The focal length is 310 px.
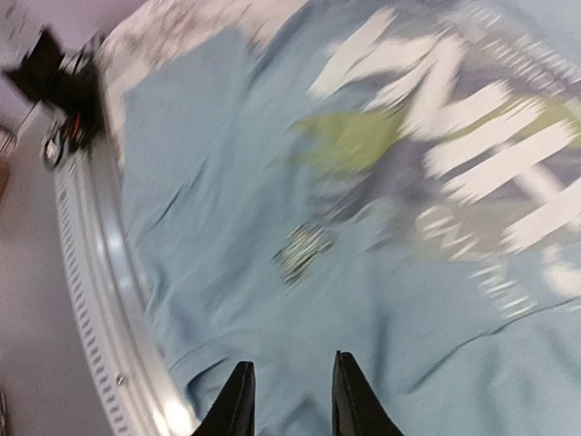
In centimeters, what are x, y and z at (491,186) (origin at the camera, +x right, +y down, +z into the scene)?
(13.6, -1.9, 17.3)

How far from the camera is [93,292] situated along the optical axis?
0.282 m

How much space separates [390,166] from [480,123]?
76 millimetres

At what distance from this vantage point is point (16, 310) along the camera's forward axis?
13.67 inches

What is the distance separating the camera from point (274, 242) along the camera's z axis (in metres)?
0.215

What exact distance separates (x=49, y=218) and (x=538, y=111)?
1.817 feet

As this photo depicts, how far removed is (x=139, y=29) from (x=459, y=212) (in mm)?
495

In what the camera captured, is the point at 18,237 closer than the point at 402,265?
No

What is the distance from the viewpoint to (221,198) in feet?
0.795

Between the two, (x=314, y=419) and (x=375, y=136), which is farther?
(x=375, y=136)

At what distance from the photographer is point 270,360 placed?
0.190 m

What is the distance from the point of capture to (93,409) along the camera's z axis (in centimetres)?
24.8

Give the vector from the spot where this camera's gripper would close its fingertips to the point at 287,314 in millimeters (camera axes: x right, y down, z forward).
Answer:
(2, 12, 102)

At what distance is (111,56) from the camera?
40.6cm

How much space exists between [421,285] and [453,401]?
0.249 ft

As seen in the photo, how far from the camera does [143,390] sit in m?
0.231

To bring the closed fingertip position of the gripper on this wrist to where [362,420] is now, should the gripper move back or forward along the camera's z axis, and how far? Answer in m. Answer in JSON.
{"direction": "back", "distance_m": 0.034}

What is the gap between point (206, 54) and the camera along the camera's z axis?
11.87 inches

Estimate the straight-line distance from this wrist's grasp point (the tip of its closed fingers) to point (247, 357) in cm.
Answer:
11.4

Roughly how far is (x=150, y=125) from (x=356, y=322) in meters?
0.274

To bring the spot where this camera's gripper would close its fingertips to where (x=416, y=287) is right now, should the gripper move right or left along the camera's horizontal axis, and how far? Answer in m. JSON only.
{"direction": "right", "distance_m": 0.078}

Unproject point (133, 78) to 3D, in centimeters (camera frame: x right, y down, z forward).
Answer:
(-19.6, -18.0, 35.3)

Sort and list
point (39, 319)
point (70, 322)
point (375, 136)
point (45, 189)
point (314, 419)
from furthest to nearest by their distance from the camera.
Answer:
point (45, 189) > point (39, 319) > point (70, 322) > point (375, 136) > point (314, 419)

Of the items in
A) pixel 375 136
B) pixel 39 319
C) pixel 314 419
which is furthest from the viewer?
pixel 39 319

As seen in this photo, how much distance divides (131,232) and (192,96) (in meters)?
0.146

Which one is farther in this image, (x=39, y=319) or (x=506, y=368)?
(x=39, y=319)

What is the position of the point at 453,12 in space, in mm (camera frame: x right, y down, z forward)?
(154, -184, 213)
